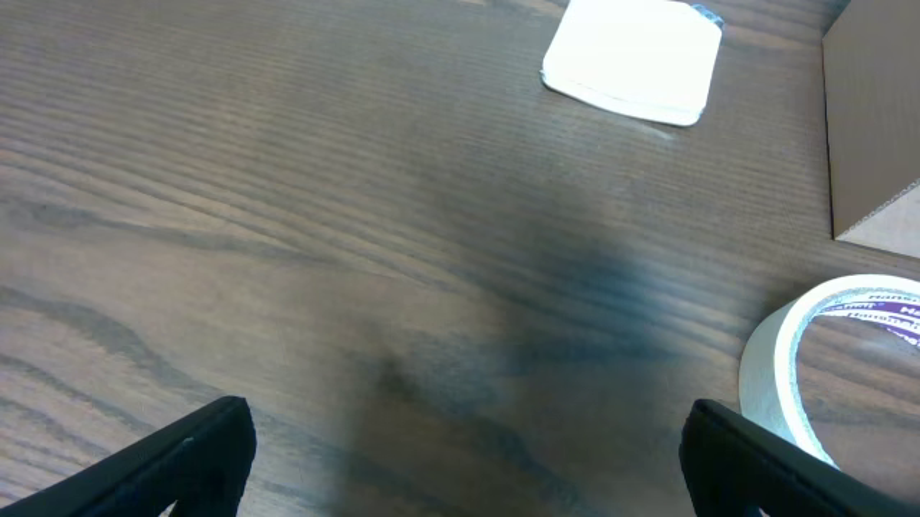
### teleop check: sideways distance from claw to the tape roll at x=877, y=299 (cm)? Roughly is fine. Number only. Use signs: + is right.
15

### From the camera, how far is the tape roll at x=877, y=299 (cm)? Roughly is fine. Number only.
17

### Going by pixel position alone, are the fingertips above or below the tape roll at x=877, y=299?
below

